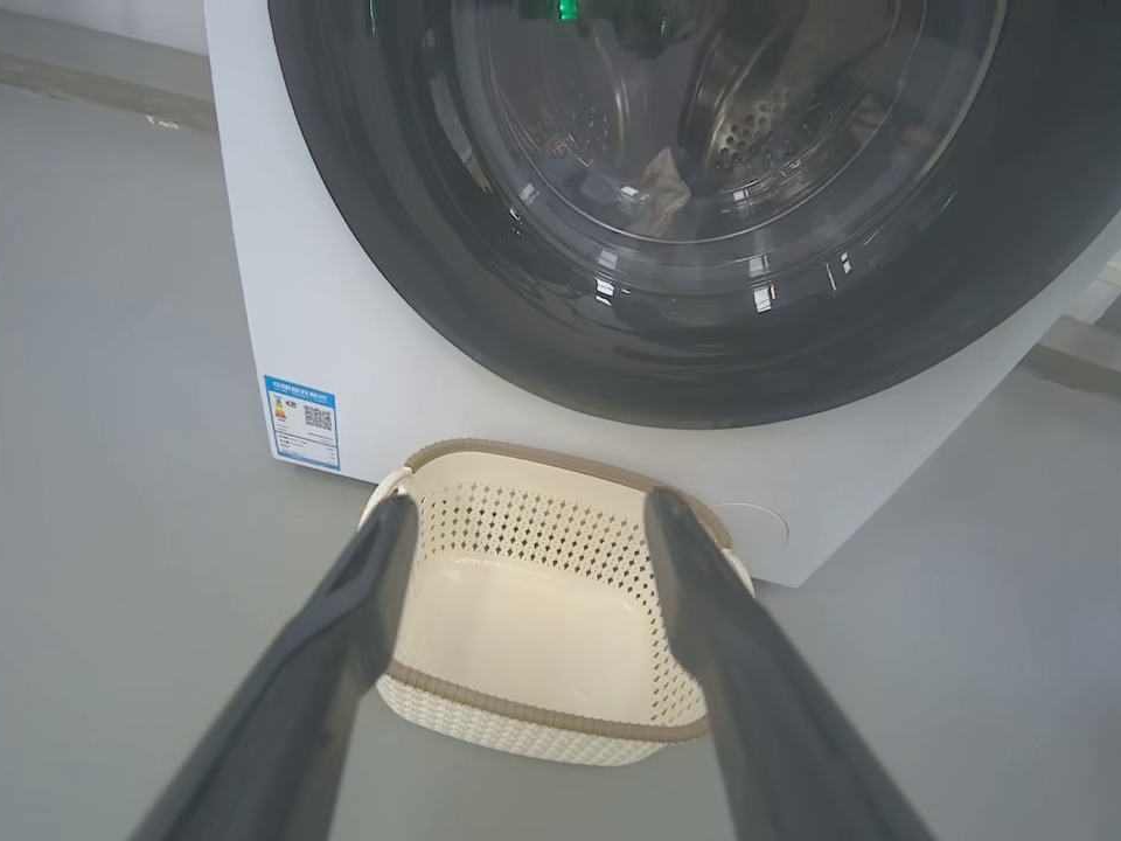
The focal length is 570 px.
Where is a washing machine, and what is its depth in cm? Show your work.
Pixel: (507, 255)
Opposite edges: (244, 293), (1077, 293)
Span in the image = 1077 − 244 = 833 px
True span ≈ 57.8 cm
Depth = focal length × true span ÷ span in the image = 570 × 57.8 ÷ 833 = 39.6 cm
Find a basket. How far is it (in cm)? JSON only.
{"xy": [538, 673], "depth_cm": 49.1}
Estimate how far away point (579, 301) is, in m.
0.379
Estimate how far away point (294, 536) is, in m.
0.533
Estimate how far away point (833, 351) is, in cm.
35.4
